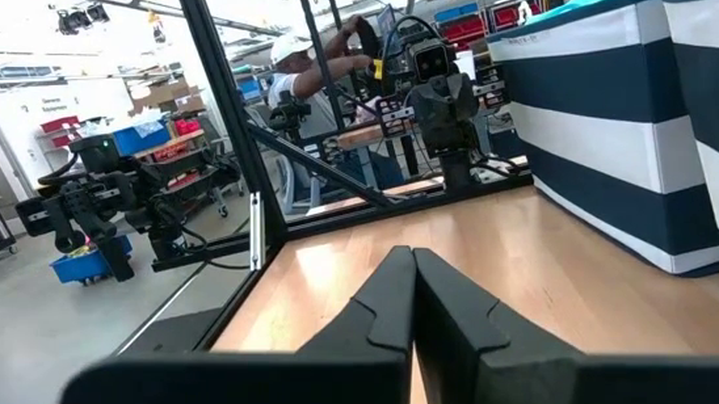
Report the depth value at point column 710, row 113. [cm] ~24.5 centimeters
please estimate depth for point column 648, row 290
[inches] ~15.0 inches
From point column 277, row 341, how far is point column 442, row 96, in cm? ~37.9 centimeters
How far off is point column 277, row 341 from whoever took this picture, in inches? ~19.3 inches
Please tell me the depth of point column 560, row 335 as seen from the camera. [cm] ~36.1 centimeters
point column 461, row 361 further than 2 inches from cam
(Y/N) Y
